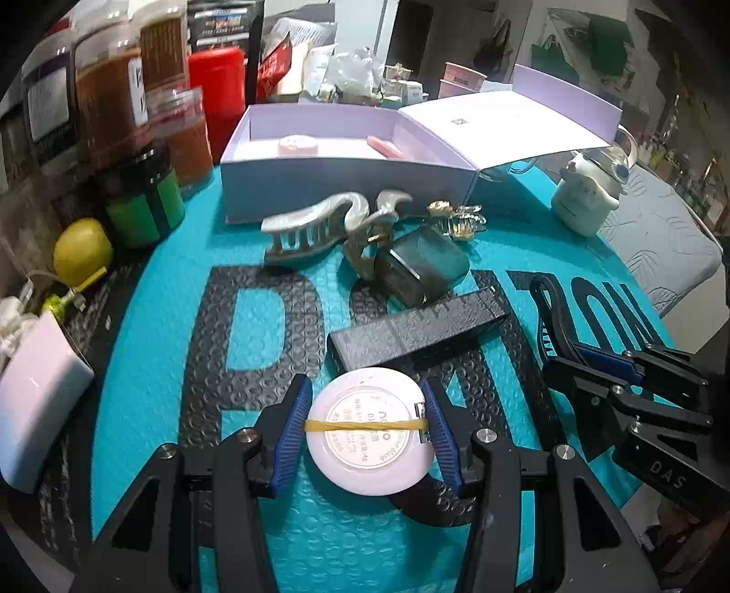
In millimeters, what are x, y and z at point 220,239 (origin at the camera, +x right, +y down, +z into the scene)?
(-114, -55, 197)

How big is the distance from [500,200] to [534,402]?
0.287 m

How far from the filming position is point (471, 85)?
1.253 ft

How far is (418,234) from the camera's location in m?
0.175

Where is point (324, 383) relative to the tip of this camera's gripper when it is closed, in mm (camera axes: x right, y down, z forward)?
(-20, 4, 10)

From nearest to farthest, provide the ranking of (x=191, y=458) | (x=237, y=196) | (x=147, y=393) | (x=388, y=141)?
(x=191, y=458), (x=147, y=393), (x=237, y=196), (x=388, y=141)

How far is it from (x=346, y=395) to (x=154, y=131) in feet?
0.891

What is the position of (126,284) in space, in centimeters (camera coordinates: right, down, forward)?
(-18.3, -1.9, 15.9)

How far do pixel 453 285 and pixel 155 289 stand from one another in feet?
0.672

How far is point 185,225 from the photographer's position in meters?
0.204

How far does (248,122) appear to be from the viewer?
29.0cm

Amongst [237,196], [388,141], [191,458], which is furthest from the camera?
[388,141]

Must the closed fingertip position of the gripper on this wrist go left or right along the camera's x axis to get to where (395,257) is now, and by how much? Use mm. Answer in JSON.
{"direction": "right", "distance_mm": 19}

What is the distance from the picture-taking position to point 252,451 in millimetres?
70

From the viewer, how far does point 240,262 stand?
7.28 inches

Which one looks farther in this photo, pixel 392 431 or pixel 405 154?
pixel 405 154

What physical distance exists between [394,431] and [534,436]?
101 millimetres

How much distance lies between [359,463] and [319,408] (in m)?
0.028

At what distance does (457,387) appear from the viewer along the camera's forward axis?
0.493ft

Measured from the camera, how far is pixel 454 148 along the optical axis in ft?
0.827

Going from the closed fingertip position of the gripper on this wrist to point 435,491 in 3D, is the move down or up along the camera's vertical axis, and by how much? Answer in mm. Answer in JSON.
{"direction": "down", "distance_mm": 53}

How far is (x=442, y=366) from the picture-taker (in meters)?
0.158

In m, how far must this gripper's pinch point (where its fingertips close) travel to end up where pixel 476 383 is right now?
0.072

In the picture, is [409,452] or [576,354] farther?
[576,354]

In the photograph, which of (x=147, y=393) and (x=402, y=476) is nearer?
(x=402, y=476)

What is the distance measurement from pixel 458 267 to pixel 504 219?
0.599 ft

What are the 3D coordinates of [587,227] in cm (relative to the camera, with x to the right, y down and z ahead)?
(34.0, -12.3, 31.1)
